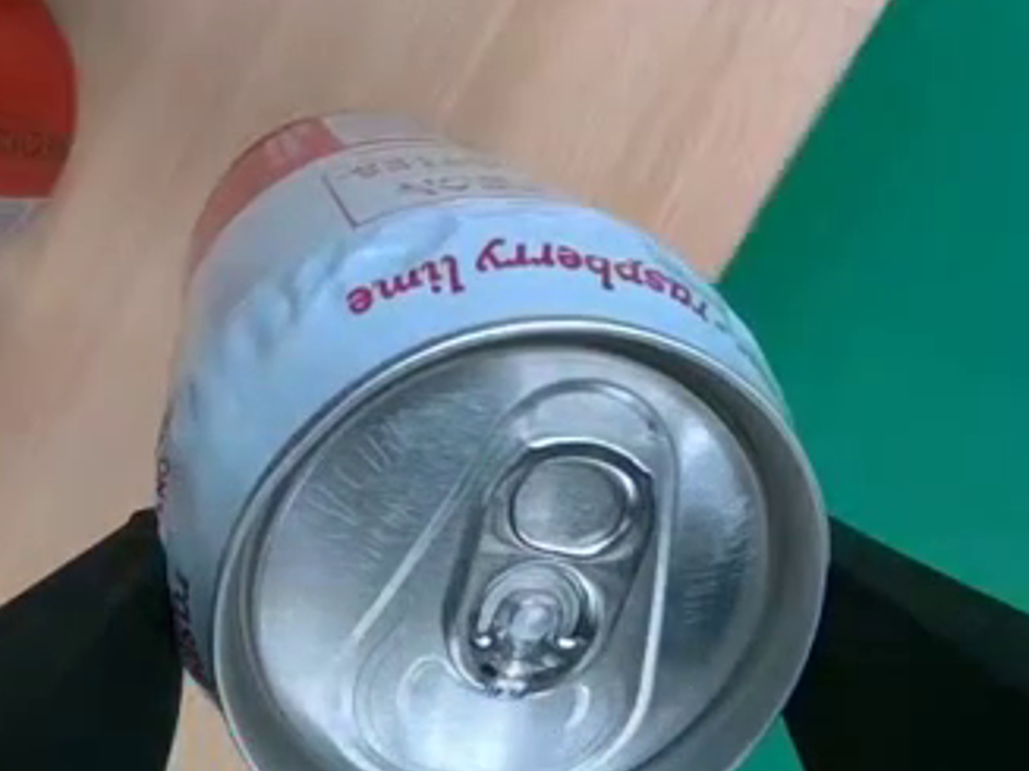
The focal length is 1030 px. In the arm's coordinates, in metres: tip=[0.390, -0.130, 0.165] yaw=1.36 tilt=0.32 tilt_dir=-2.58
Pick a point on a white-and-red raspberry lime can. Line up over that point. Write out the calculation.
White-and-red raspberry lime can: at (498, 571)
Spot straight below the gripper: (498, 568)
Error right in the image ≈ 0.003 m
Error up in the image ≈ 0.007 m
Image right, in the arm's axes = (cos(yaw), sin(yaw)) = (cos(1.36), sin(1.36)) = (0.209, 0.978)
Image up, in the arm's axes = (-sin(yaw), cos(yaw)) = (-0.978, 0.209)
Move = error right · image right + error up · image up = 0.003 · (0.209, 0.978) + 0.007 · (-0.978, 0.209) = (-0.006, 0.004) m
New position = tip + move = (0.390, -0.130) + (-0.006, 0.004) = (0.384, -0.126) m
Distance to move = √((-0.006)² + 0.004²) = 0.007 m
Lined up before moving (within 0.02 m)? 0.007 < 0.02, so yes
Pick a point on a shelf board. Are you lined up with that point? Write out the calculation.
Shelf board: at (662, 20)
Spot straight below the gripper: (498, 568)
Error right in the image ≈ 0.016 m
Error up in the image ≈ 0.081 m
Image right, in the arm's axes = (cos(yaw), sin(yaw)) = (cos(1.36), sin(1.36)) = (0.209, 0.978)
Image up, in the arm's axes = (-sin(yaw), cos(yaw)) = (-0.978, 0.209)
Move = error right · image right + error up · image up = 0.016 · (0.209, 0.978) + 0.081 · (-0.978, 0.209) = (-0.076, 0.033) m
New position = tip + move = (0.390, -0.130) + (-0.076, 0.033) = (0.314, -0.097) m
Distance to move = √((-0.076)² + 0.033²) = 0.083 m
Lined up (within 0.02 m)? 0.083 ≥ 0.02, so no
